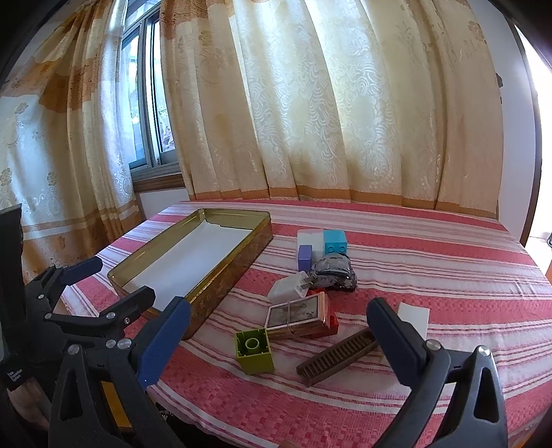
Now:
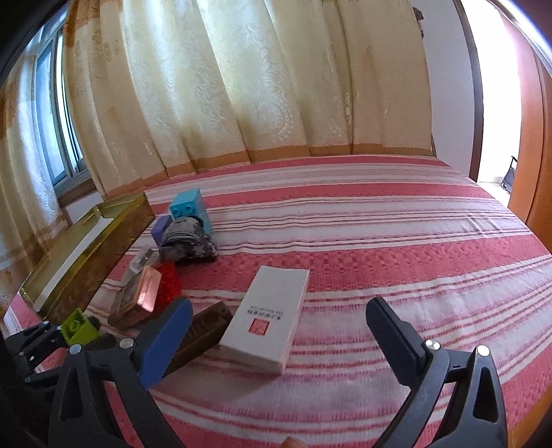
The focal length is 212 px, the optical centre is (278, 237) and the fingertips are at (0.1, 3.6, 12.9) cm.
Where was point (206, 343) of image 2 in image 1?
[364, 352]
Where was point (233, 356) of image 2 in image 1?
[382, 361]
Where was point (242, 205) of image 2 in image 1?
[360, 246]
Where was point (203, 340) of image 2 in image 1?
[364, 351]
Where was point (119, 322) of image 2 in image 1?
[281, 334]
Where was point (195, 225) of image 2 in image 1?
[349, 263]
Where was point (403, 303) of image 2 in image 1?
[471, 336]
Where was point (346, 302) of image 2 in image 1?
[442, 331]
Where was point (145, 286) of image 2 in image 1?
[324, 309]
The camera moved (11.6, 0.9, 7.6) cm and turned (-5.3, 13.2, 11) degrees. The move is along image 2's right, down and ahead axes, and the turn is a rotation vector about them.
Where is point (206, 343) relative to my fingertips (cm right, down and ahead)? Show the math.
Match in image 1: (364, 352)
Lens distortion: too large to triangulate
Estimated depth ≈ 13.5 cm
Right of the camera ≈ -5.3 cm
Down from the camera ≈ 7.8 cm
Offset = (right, down, depth) − fingertips = (-5.3, 7.8, 13.5) − (0.1, 3.6, 12.9) = (-5.4, 4.2, 0.6) cm
Between the fingers? no
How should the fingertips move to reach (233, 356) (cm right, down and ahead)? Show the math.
Match in image 1: (382, 361)
Lens distortion: too large to triangulate
Estimated depth ≈ 12.2 cm
Right of the camera ≈ -3.0 cm
Down from the camera ≈ 7.8 cm
Offset = (right, down, depth) − fingertips = (-3.0, 7.8, 12.2) − (0.1, 3.6, 12.9) = (-3.1, 4.2, -0.7) cm
Between the fingers? no
